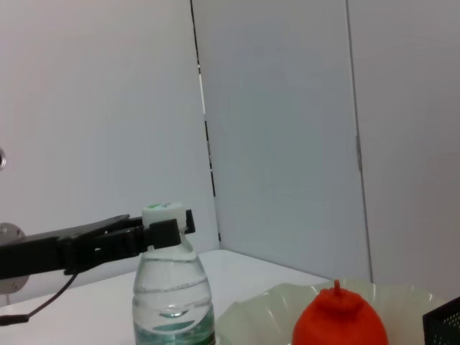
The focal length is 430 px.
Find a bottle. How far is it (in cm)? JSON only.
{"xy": [173, 302], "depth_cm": 31.3}
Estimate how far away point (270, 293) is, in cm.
47.2
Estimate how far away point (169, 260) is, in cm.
32.0
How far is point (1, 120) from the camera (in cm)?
72.0
